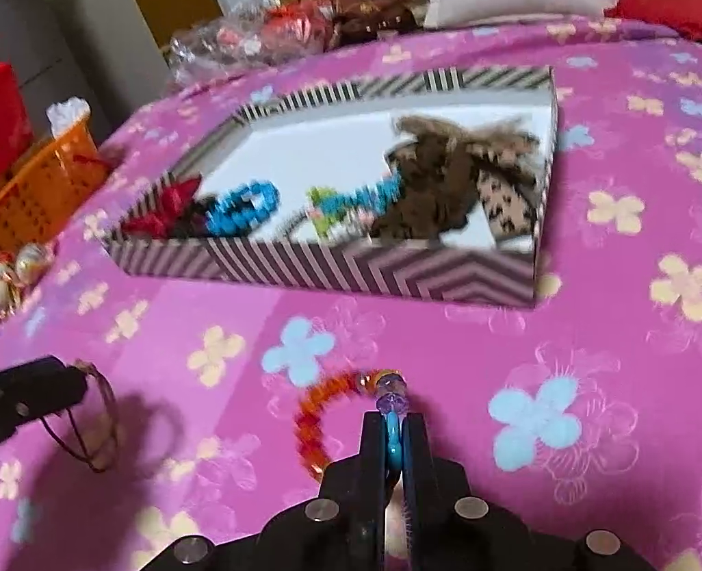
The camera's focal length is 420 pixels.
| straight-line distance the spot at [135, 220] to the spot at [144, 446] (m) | 0.21 |
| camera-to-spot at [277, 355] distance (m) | 0.21 |
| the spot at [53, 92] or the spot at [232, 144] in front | spot at [232, 144] |
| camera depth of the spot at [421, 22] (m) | 0.79 |
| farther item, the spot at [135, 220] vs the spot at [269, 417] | spot at [135, 220] |
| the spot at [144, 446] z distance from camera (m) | 0.19 |
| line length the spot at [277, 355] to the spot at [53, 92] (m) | 1.48 |
